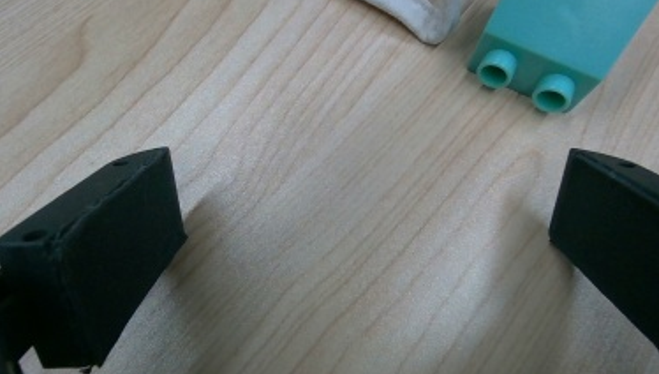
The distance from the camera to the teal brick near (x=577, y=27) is 8.9 cm.
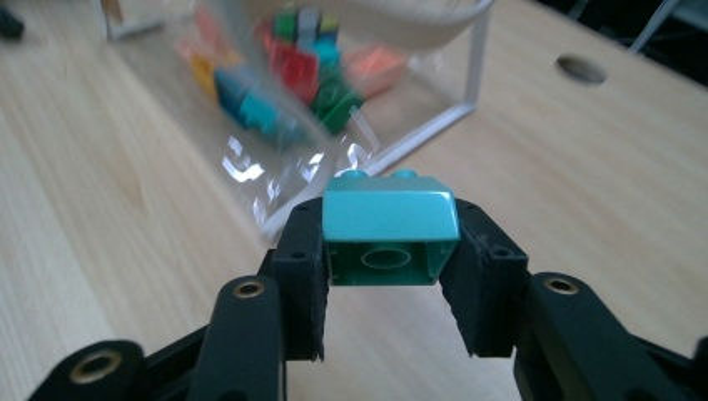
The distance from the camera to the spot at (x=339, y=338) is 18.0 cm.
